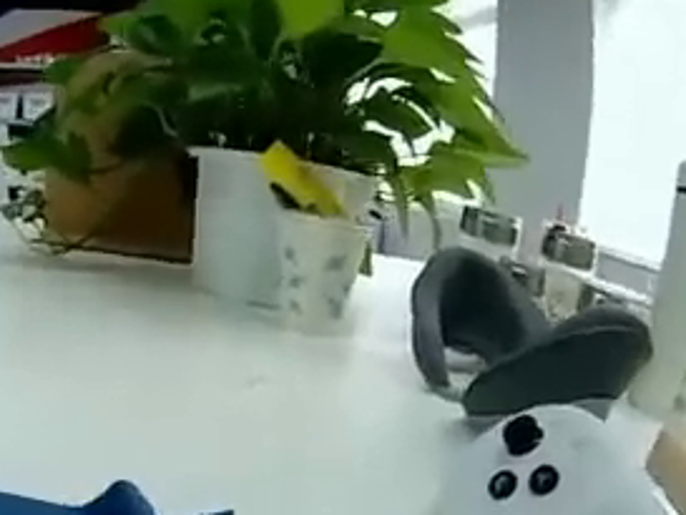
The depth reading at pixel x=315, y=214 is 406 mm.
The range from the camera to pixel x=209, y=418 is 217 mm.
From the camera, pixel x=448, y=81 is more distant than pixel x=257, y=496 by 254 mm.
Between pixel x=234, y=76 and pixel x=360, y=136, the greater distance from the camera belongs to pixel x=360, y=136.
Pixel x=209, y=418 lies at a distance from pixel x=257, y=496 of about 60 mm.
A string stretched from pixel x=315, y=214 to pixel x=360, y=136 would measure 83 mm.
